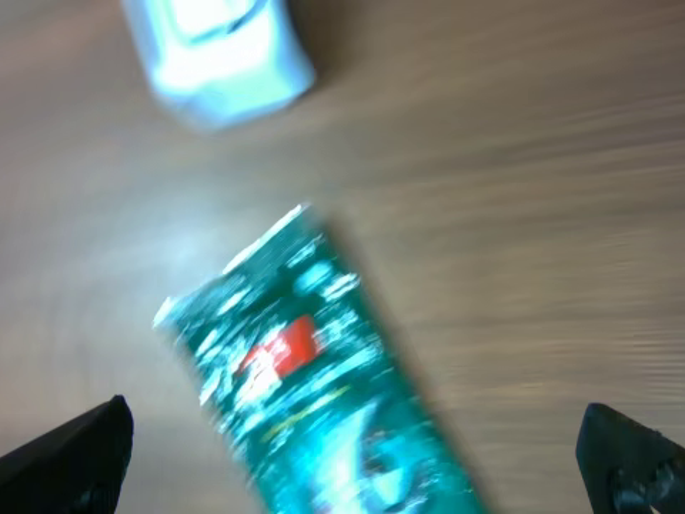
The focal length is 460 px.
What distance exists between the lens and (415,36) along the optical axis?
0.325 meters

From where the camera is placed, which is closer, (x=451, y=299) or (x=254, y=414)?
(x=451, y=299)

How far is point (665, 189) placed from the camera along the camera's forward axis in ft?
0.864

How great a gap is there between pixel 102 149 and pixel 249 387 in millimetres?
255

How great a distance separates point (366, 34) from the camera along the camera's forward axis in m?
0.338

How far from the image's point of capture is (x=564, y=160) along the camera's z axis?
284 mm

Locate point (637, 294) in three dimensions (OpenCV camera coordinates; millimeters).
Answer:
(172, 22, 263)

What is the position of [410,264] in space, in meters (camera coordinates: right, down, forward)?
(0.046, 0.005, 0.311)

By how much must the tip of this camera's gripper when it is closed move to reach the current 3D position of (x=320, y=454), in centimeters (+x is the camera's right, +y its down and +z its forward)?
(-1.7, 9.7, 21.4)

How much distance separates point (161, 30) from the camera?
0.314 metres

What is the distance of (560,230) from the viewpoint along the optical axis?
0.922 feet

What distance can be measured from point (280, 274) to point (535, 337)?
17.5 cm

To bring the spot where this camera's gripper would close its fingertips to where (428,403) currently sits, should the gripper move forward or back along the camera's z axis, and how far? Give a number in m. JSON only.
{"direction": "forward", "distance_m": 0.204}

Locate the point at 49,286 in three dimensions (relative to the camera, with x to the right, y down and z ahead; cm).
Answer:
(-26.5, 2.7, 42.4)

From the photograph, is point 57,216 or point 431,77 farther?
point 57,216

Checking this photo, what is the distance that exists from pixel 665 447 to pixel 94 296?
0.425 meters

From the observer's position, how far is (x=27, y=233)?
17.29 inches

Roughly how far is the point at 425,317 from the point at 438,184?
0.292 ft

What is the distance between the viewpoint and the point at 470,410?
0.290 m

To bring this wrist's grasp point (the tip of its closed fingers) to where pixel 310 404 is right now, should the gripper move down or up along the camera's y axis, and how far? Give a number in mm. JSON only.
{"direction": "down", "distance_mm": 65}

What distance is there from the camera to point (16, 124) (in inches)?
18.04

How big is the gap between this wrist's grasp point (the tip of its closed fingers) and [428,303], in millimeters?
217

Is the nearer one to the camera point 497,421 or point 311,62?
point 497,421

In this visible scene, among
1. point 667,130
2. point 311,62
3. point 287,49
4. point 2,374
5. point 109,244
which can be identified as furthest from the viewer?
point 2,374

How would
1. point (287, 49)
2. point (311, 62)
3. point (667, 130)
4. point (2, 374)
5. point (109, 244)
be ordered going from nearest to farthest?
point (667, 130) < point (287, 49) < point (311, 62) < point (109, 244) < point (2, 374)

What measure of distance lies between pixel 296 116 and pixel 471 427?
251mm

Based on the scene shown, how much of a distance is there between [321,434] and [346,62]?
26.5cm
